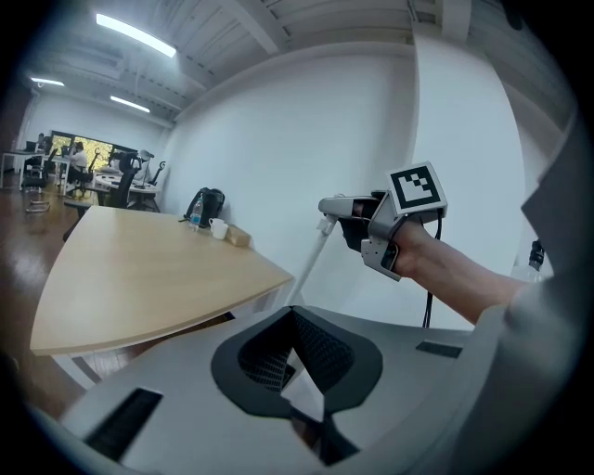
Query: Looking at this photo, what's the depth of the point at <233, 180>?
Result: 1.121 meters.
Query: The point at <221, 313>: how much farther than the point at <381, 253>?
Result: 0.222 meters.
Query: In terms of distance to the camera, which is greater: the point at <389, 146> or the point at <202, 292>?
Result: The point at <389, 146>.
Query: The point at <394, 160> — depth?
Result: 0.577 meters.
